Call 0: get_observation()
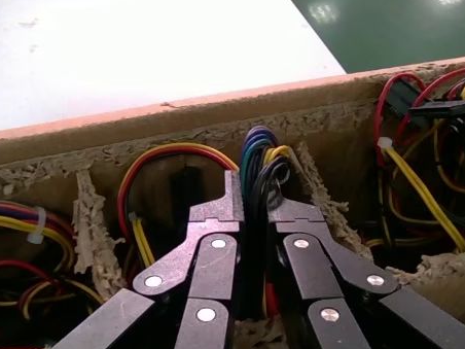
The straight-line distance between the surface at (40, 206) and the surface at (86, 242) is 3.3 centimeters.
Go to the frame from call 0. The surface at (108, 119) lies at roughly 18.0 centimeters from the camera.
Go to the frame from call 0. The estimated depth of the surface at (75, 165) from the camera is 17.4 centimeters.
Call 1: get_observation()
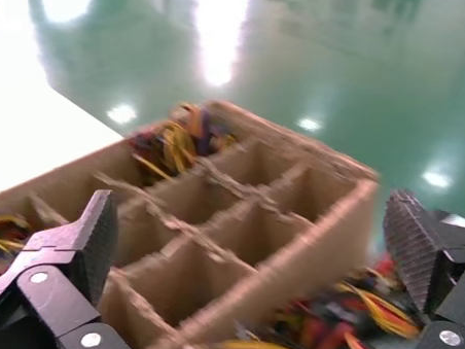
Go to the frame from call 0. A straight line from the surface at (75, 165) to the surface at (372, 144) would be 13.5 centimeters long.
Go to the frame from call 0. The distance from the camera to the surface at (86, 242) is 15.8 centimeters.
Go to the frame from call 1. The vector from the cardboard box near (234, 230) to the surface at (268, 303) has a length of 10.5 centimeters.
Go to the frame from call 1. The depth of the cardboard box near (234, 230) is 46.8 centimeters.
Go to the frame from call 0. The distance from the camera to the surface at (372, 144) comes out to 21.5 centimeters.
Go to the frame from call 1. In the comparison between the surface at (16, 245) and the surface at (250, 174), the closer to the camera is the surface at (16, 245).
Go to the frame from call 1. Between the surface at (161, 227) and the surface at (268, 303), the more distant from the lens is the surface at (161, 227).
